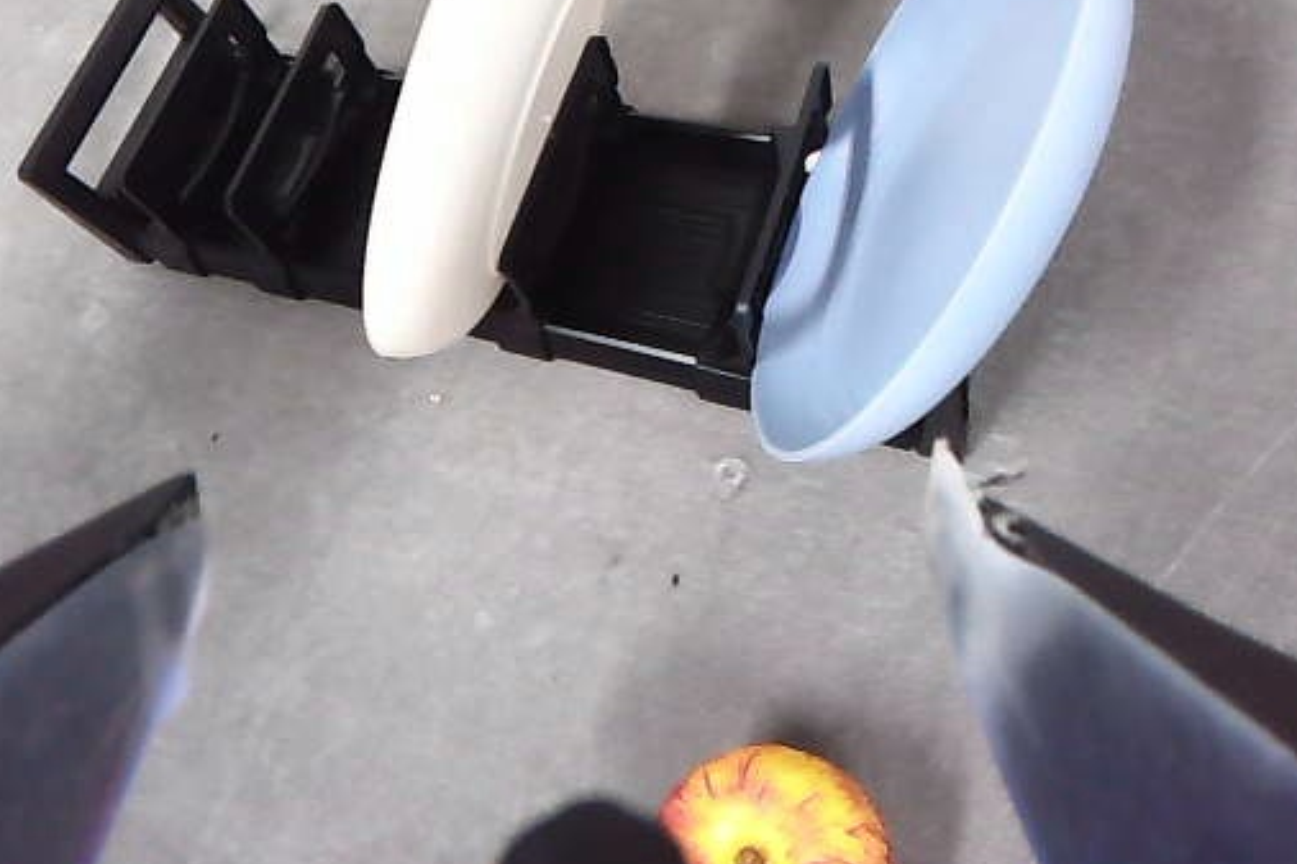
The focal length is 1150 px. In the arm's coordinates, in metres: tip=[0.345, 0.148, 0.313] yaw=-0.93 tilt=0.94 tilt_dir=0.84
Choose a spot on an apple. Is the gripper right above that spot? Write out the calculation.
Apple: at (772, 829)
Going straight down, the gripper lands at: (778, 791)
Gap right in the picture ≈ -0.002 m
Gap up in the picture ≈ -0.010 m
Picture right, in the arm's axes = (cos(yaw), sin(yaw)) = (cos(-0.93), sin(-0.93)) = (0.598, -0.802)
Picture up, in the arm's axes = (-sin(yaw), cos(yaw)) = (0.802, 0.598)
Move = gap right × picture right + gap up × picture up = -0.002 × (0.598, -0.802) + (-0.010) × (0.802, 0.598) = (-0.009, -0.004) m
New position = tip + move = (0.345, 0.148) + (-0.009, -0.004) = (0.336, 0.144) m
Length of the move = √((-0.009)² + (-0.004)²) = 0.010 m
Lined up (within 0.02 m)? 0.010 < 0.02, so yes
